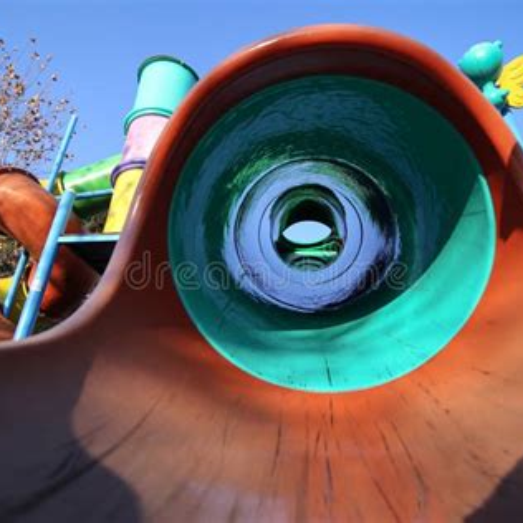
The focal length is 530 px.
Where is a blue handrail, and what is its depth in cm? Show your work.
Pixel: (45, 267)
Edge pixels: (20, 338), (70, 191)
Size in the image = √((70 - 20)² + (338 - 191)²) = 155 px
True size ≈ 110.1 cm
Distance = focal length × true size / size in the image = 530 × 110.1 / 155 = 376.5 cm
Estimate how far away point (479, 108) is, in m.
2.764
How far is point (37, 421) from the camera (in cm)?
211.3
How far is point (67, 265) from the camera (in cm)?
450.8
